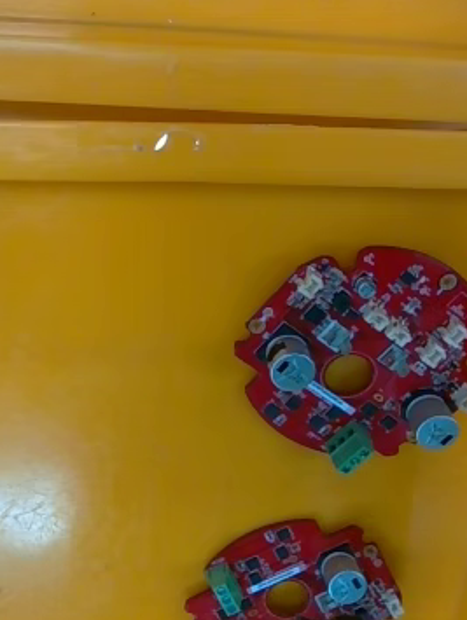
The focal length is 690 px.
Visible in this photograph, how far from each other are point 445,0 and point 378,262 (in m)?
0.088

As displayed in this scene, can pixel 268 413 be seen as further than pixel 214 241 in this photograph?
Yes

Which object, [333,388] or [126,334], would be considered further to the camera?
[333,388]

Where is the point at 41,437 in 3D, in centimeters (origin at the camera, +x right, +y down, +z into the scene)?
(-7.6, 5.1, 26.6)

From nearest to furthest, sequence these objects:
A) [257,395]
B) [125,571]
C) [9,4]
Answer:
[9,4], [257,395], [125,571]

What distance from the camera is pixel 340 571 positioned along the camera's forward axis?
0.293 metres

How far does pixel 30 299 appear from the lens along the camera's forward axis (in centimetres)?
24.5

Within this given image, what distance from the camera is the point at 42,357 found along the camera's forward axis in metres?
0.254

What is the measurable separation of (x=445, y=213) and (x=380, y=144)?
0.089m

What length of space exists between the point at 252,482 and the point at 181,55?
185mm

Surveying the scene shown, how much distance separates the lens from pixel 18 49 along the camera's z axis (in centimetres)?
15.8

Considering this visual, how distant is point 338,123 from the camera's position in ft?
0.589

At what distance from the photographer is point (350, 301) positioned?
0.254 metres

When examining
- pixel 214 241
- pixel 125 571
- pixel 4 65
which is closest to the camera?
pixel 4 65

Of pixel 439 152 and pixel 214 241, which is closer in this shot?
pixel 439 152

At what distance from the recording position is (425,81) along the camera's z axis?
178 millimetres

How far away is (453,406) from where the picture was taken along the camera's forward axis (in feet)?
0.910

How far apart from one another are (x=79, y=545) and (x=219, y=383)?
96 millimetres

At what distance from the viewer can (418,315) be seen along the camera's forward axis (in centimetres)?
26.0

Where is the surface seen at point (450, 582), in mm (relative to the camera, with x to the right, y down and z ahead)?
(100, 127, 331)

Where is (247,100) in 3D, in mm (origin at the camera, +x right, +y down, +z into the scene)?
(3, -52, 171)

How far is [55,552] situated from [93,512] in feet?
0.088

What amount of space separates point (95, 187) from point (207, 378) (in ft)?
0.281
